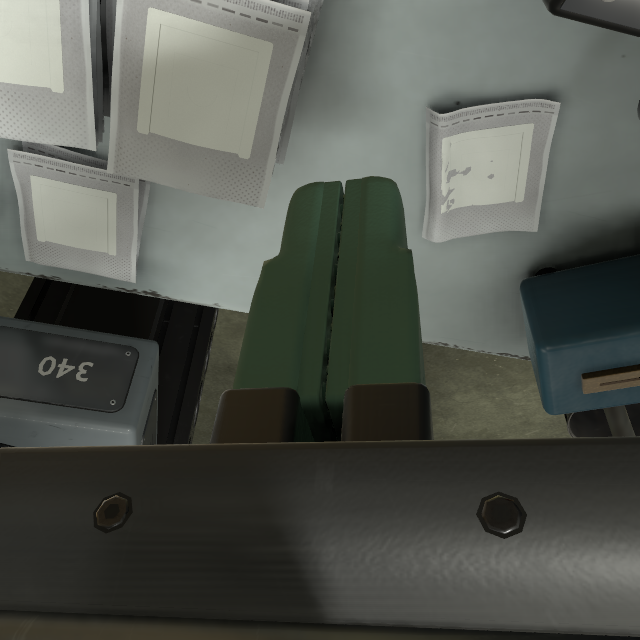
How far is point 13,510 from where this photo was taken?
7.1cm

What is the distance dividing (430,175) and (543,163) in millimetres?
64

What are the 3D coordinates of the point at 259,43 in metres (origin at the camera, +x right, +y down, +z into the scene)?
(-0.024, -0.112, 0.239)

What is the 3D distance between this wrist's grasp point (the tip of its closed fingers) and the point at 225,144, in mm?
156

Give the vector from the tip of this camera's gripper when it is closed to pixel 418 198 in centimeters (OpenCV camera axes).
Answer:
(5.3, -6.0, 23.5)

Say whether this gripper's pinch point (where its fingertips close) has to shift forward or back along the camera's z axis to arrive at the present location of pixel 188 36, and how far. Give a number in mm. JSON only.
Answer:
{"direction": "forward", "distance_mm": 107}

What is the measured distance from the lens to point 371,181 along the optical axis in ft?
0.370

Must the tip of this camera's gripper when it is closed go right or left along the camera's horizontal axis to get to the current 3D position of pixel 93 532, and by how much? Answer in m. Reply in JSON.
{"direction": "left", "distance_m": 0.034}

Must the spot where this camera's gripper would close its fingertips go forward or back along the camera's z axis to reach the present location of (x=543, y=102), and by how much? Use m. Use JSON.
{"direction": "forward", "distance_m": 0.181}

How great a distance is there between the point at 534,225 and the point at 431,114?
0.106m

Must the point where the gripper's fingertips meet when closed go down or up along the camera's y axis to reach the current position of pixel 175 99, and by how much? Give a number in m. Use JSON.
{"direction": "up", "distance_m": 0.078}

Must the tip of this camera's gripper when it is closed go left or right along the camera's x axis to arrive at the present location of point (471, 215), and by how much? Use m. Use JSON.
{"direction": "right", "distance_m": 0.086}

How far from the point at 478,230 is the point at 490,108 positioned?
0.270ft

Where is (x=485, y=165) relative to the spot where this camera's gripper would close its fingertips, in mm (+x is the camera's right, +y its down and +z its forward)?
(87, -73, 210)

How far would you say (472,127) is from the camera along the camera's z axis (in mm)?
323

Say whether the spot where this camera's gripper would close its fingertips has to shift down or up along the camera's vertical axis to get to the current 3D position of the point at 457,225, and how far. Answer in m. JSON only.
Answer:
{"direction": "up", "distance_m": 0.044}

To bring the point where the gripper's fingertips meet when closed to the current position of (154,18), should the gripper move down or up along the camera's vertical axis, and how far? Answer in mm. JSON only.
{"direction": "up", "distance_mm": 103}

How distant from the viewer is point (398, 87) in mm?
313

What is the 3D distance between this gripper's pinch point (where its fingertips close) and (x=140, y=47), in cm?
16.5

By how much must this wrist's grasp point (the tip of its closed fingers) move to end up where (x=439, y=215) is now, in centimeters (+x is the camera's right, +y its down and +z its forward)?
(6.5, -4.8, 23.1)
